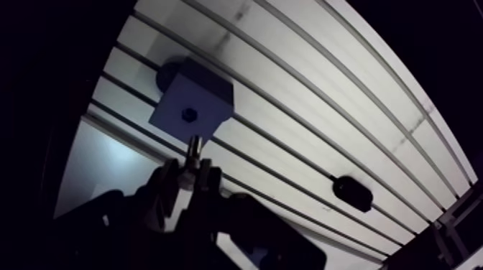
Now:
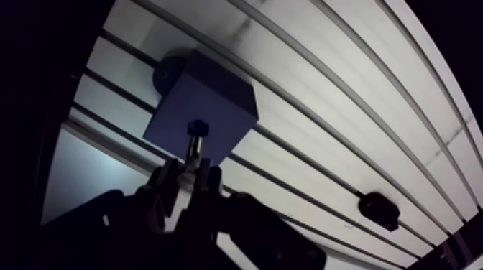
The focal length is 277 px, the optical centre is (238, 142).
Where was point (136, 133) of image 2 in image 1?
[142, 124]
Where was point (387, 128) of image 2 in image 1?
[351, 118]
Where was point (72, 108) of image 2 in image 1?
[91, 104]
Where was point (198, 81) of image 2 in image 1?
[188, 79]
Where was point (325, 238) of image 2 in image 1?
[306, 219]
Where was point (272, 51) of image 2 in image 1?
[247, 57]
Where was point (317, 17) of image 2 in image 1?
[281, 29]
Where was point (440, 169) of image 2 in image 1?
[407, 155]
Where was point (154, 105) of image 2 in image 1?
[157, 101]
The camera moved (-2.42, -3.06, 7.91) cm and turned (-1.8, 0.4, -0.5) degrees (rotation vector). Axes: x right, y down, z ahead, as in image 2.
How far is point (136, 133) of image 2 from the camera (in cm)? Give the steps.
In image 1: (142, 124)
Lens distortion: too large to triangulate
Depth by eye ≈ 31.7 cm
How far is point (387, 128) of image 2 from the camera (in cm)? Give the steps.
In image 1: (351, 118)
Lens distortion: too large to triangulate
Depth by eye ≈ 33.2 cm
